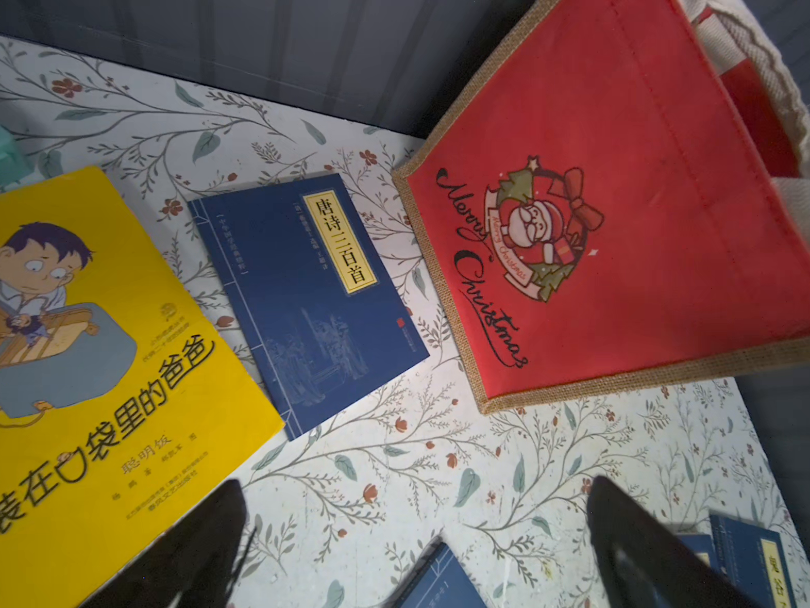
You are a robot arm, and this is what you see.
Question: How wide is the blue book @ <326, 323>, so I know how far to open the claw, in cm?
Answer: Around 13 centimeters, I'd say.

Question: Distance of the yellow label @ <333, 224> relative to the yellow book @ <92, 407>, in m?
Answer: Around 0.20 meters, point to point.

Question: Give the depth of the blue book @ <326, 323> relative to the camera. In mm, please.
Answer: Its depth is about 282 millimeters.

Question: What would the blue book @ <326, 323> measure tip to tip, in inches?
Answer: Roughly 7 inches at its longest.

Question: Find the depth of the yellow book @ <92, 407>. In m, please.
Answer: The camera is 0.20 meters from the yellow book @ <92, 407>.

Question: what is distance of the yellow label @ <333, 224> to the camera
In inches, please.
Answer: It's roughly 12 inches from the lens.

